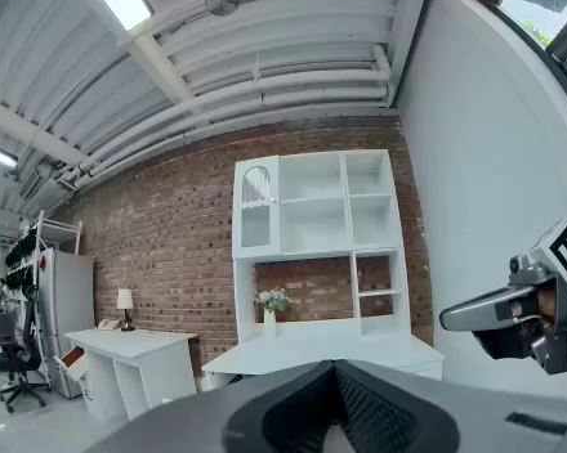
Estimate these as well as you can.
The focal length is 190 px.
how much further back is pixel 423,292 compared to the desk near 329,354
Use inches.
14.9
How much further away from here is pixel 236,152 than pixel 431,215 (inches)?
26.5
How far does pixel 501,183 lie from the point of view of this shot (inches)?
20.5
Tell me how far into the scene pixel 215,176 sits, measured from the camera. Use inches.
71.0
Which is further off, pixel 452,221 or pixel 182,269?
pixel 182,269
